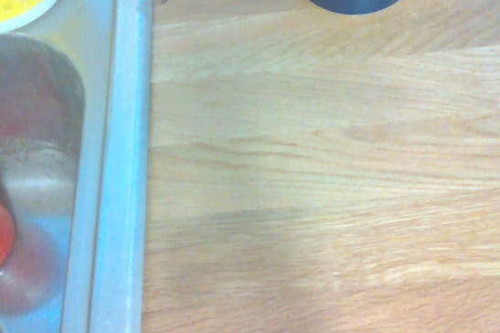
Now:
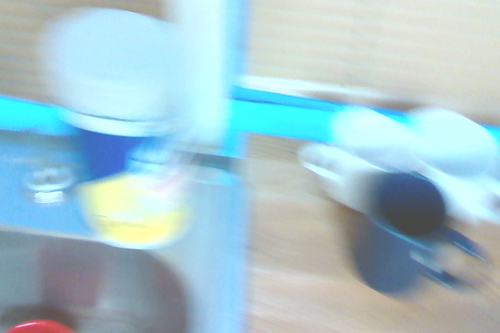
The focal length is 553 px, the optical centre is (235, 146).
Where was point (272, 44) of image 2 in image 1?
out of view
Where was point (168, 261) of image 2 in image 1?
[40, 42]
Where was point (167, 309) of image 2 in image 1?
[73, 112]
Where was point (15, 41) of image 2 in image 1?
out of view
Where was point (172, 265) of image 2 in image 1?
[46, 47]
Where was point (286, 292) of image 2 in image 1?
[207, 43]
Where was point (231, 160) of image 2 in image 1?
out of view
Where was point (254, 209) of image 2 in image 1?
out of view
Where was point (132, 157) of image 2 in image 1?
out of view
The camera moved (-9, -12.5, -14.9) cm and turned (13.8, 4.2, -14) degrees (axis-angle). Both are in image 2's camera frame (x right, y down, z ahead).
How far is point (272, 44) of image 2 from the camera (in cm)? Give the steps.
In image 1: out of view, so can't triangulate
Estimated depth ≈ 68.9 cm
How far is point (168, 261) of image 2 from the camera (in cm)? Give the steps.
In image 1: (40, 42)
Lens distortion: small
Corrected for the turn = (40, 42) rotated by (-13.8, -4.2, 14) degrees = (14, 125)
Disparity in x = 14 - 168 = -154 px
Pixels from centre = 14 - 235 = -221 px
Depth = (focal length * move right - pixels from centre * move ahead) / disparity = (553 * (-9) - (-221) * (-14.9)) / (-154) = (-4977 - 3292.9) / (-154) = -8269.9 / (-154) = 53.7 cm
